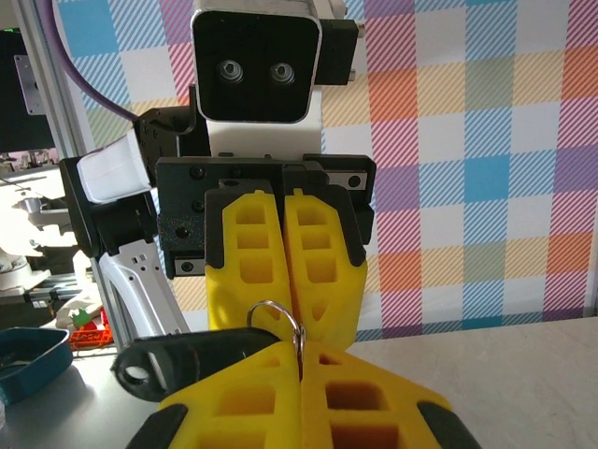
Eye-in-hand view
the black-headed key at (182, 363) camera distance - 103 mm.
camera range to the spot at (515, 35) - 634 mm.
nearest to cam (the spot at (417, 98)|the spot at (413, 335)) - The spot at (417, 98).
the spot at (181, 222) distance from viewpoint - 164 mm.
